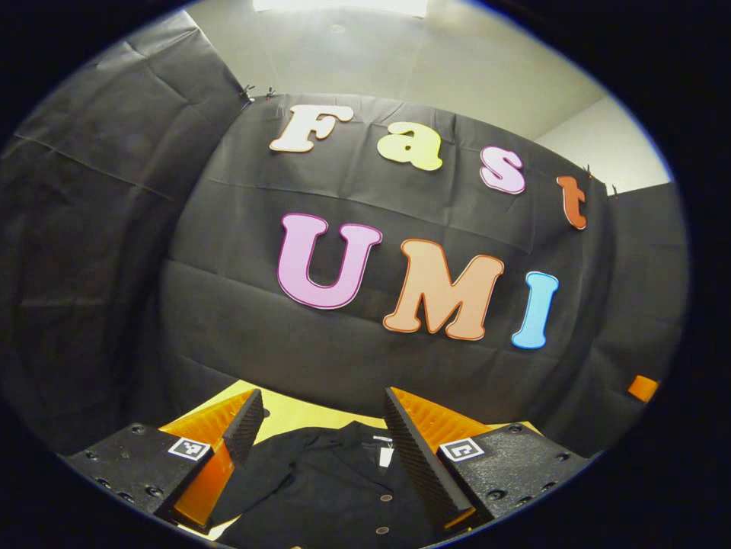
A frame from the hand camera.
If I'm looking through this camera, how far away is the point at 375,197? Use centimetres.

71.5 centimetres

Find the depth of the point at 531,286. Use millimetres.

692 millimetres

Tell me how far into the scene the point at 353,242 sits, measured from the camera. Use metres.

0.698 metres

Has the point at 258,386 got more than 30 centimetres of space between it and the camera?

yes

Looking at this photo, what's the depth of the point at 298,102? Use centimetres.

76.0 centimetres

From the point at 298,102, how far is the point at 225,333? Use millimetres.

1088 millimetres

